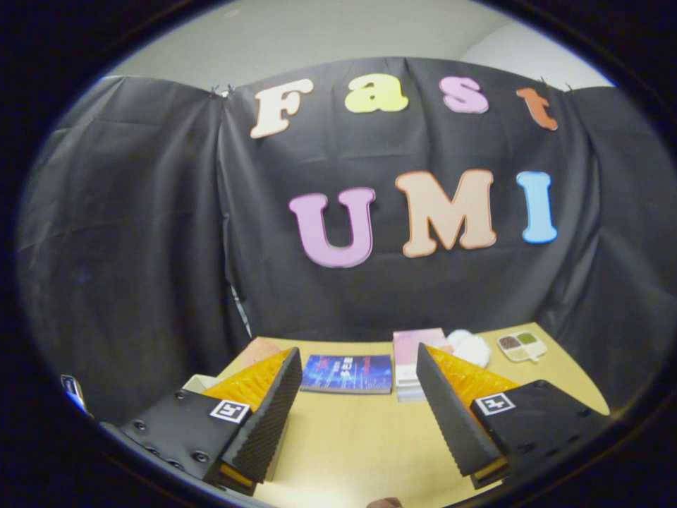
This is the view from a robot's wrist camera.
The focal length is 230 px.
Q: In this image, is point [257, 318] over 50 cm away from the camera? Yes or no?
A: yes
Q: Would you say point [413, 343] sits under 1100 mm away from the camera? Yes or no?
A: yes
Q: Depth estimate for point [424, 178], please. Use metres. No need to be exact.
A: 0.75 m from the camera.
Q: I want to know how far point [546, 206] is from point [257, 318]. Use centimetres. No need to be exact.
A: Looks like 137 cm.
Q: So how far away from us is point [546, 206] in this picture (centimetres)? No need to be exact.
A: Somewhere near 63 cm.
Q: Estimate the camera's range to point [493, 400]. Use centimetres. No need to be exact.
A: 5 cm or so.
